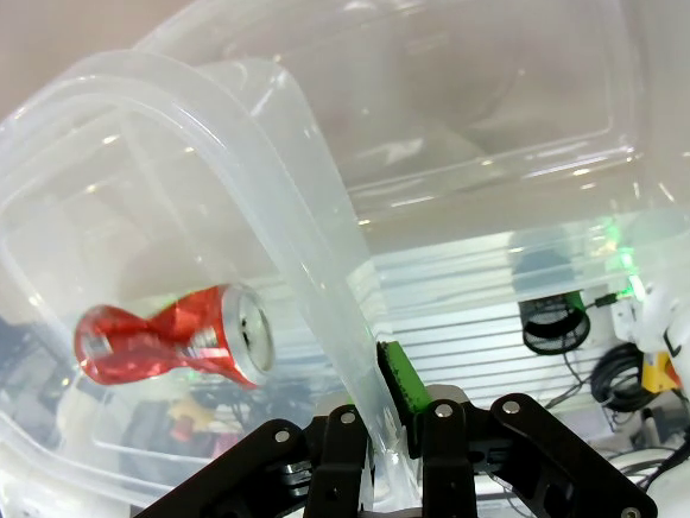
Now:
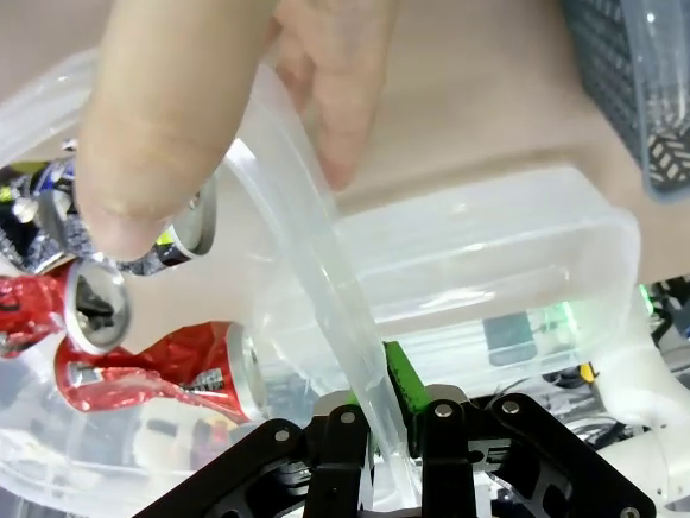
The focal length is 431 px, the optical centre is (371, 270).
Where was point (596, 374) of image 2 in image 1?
[675, 356]
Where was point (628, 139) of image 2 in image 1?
out of view
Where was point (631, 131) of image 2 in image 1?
out of view
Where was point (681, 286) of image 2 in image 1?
out of view
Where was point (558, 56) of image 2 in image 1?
out of view
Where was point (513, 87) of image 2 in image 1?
out of view
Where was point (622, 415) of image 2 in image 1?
out of view
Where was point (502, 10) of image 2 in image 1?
out of view
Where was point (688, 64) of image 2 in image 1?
out of view
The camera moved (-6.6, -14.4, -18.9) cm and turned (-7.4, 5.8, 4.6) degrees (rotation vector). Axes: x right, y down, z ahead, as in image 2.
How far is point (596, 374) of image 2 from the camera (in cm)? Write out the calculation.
Same point in image 1: (675, 356)
Lens distortion: too large to triangulate
Estimated depth ≈ 56.6 cm
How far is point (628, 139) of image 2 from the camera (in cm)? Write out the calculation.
Same point in image 1: out of view, so can't triangulate
Estimated depth ≈ 23.1 cm
